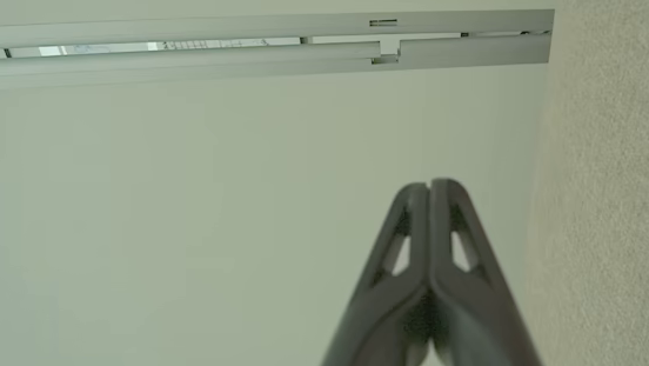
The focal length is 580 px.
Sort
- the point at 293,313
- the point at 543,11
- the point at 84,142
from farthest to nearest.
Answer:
the point at 293,313
the point at 84,142
the point at 543,11

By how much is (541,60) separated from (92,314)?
81.6cm

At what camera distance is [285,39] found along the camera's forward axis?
73.7cm

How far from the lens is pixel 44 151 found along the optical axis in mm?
841

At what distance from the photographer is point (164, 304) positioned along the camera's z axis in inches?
39.36

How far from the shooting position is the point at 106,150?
83.6 cm

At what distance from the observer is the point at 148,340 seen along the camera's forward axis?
3.451 feet

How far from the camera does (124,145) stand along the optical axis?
83.0 cm

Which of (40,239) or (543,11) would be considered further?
(40,239)

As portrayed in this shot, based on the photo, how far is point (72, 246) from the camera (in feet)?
3.073

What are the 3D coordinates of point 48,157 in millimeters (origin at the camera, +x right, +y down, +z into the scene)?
(-371, -37, 845)

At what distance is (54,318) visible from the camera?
3.383ft

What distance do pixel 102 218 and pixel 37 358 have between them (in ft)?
1.188

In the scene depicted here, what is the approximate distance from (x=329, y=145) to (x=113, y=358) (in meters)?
0.578

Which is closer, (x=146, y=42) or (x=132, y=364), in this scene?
(x=146, y=42)

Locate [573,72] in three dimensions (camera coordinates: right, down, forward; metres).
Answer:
(0.154, -0.069, 0.339)

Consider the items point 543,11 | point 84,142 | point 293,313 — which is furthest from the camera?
point 293,313

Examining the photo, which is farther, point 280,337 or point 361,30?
point 280,337

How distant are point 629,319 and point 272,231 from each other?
677mm

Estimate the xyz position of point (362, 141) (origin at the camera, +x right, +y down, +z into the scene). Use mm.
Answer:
(55, -58, 813)

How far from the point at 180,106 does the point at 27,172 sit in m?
0.247

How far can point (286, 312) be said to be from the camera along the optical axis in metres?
1.010

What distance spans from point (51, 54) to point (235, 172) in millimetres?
272
